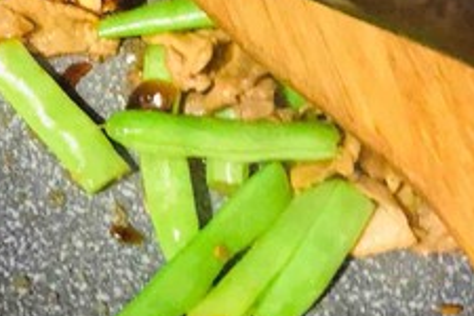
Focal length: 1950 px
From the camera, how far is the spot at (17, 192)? 45.9 centimetres.
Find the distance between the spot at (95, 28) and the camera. The spot at (95, 28) sits about 46.1 centimetres away.
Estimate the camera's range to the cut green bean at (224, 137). It's 44.8 centimetres away.
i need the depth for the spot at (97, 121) Approximately 46.8 centimetres.
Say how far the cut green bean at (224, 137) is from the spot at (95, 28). About 4.1 centimetres, straight-line.
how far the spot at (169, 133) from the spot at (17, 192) I'd say 4.1 centimetres.
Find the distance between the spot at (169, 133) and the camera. The depth is 44.8 centimetres.
